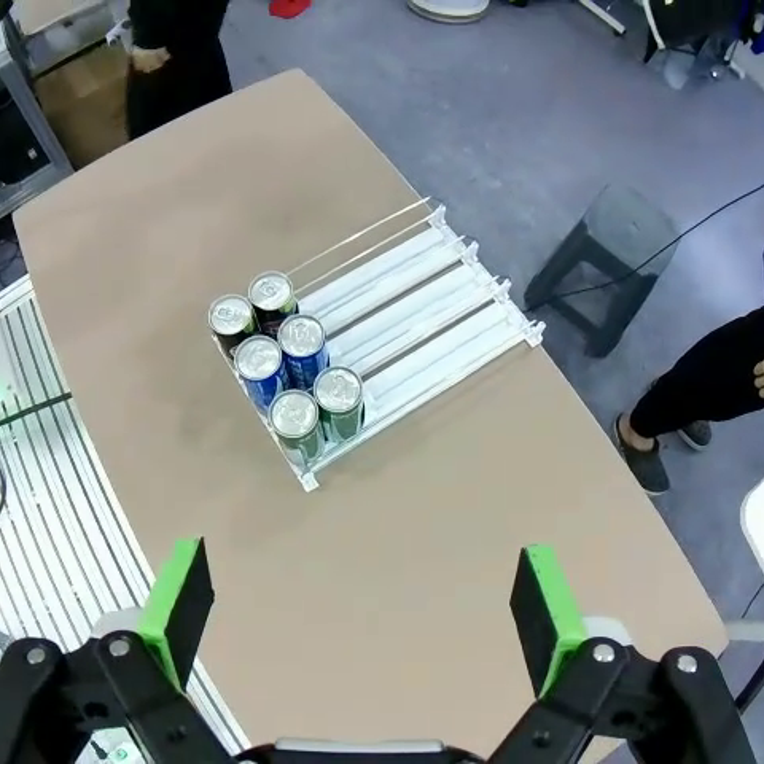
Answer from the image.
Prompt: Checking: how far is the green can at x=295, y=420 from my camera right now?
Response: 58.7 centimeters.

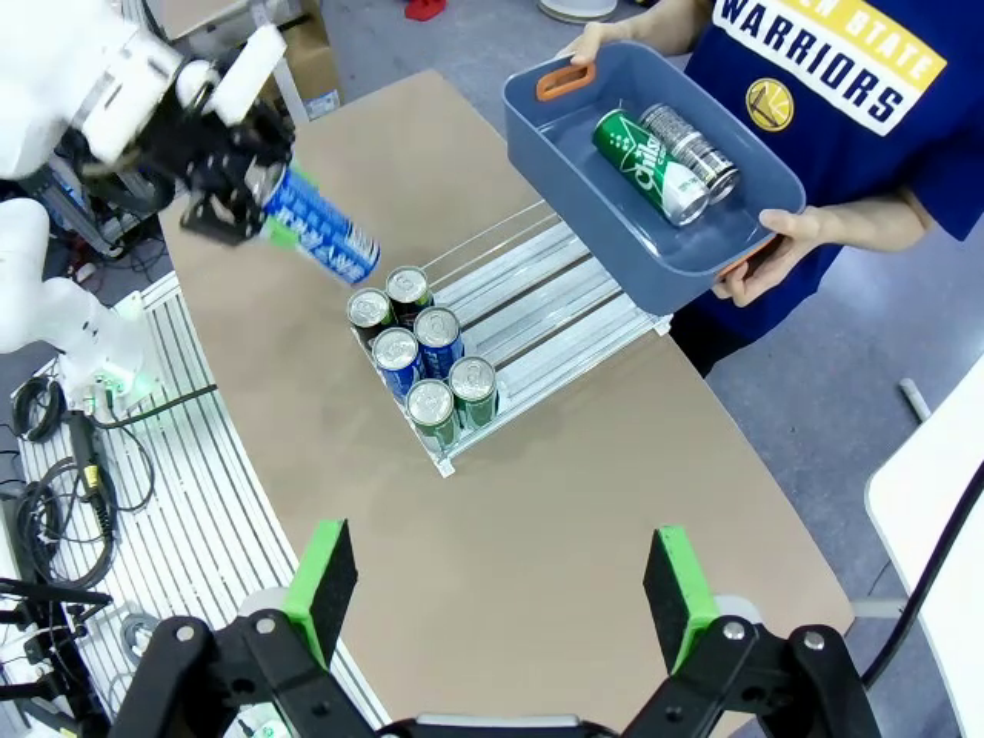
Prompt: Checking: how far is the green can at x=472, y=375 from my camera right now?
Response: 59.7 centimeters.

